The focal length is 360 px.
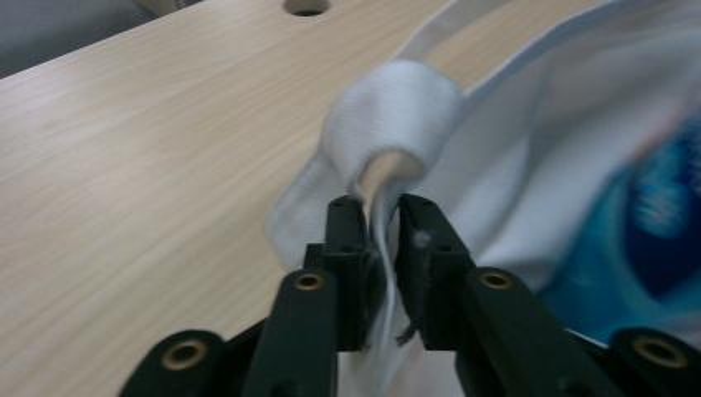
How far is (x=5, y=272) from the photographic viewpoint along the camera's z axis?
0.196 metres

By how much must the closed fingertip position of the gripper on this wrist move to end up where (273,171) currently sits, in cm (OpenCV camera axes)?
(-6.1, -2.6, 12.5)

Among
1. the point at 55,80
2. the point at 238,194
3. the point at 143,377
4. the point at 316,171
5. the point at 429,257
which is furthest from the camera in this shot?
the point at 55,80

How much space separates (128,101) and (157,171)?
0.283 feet

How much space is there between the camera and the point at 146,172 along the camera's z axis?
0.238 metres

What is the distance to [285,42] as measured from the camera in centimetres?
32.9

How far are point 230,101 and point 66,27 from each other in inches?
75.43

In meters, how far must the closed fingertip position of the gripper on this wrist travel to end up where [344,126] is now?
0.032

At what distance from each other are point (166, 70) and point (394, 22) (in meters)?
0.214

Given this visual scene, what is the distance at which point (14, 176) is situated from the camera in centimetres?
23.8

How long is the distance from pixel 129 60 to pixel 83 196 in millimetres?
152

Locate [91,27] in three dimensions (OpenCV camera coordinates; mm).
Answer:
(-1174, -777, 1612)

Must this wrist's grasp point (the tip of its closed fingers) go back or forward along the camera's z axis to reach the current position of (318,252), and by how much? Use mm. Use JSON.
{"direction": "back", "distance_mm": 27}

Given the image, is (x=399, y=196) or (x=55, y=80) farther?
(x=55, y=80)

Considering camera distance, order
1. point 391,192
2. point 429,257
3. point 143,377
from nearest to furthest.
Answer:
point 143,377 → point 429,257 → point 391,192

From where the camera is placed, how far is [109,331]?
6.96 inches

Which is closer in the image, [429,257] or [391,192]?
[429,257]

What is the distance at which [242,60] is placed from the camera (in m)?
0.314

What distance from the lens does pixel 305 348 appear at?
0.055 meters

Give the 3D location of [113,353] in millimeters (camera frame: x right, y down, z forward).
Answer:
(-114, 74, 171)

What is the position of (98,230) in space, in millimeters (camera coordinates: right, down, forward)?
(-150, 19, 212)

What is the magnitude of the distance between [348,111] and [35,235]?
21.4 centimetres

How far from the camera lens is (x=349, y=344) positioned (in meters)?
0.080

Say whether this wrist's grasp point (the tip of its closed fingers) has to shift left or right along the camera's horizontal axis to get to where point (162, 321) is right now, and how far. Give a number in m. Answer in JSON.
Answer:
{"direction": "left", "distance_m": 0.104}

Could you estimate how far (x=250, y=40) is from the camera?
1.090 feet

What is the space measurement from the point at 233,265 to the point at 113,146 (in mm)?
140
